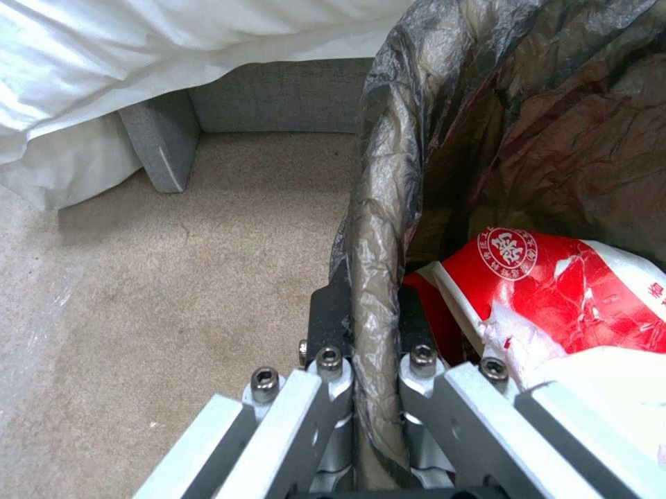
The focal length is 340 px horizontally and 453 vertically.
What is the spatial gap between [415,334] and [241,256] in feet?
1.636

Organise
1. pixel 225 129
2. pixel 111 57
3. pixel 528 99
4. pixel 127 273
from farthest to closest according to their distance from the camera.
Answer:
1. pixel 225 129
2. pixel 127 273
3. pixel 111 57
4. pixel 528 99

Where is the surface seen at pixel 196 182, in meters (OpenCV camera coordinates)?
(-0.266, -0.105, 0.669)

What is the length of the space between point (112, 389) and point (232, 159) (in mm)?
378

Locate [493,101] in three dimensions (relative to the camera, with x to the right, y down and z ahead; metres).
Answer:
(0.081, -0.056, 0.166)

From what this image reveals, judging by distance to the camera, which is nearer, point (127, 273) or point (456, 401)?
point (456, 401)

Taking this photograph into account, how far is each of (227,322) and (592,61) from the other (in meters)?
0.483

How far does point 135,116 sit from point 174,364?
1.008ft

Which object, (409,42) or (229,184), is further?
(229,184)

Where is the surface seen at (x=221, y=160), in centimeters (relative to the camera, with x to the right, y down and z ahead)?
(-22.5, -14.3, 69.4)

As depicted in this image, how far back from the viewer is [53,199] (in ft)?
1.997

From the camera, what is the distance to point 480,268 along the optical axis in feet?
0.657

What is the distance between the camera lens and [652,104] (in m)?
0.162

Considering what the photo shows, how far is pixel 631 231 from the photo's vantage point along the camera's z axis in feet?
0.653

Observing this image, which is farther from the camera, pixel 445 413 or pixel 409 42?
pixel 409 42

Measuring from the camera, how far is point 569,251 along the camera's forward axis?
194 millimetres

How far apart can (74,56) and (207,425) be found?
52.6cm

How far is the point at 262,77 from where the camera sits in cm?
64.1

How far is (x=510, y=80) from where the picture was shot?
0.522 feet

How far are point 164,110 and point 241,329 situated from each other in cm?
32.5

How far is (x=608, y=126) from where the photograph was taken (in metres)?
0.175

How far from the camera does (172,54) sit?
465 mm

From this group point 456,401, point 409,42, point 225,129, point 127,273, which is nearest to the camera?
point 456,401
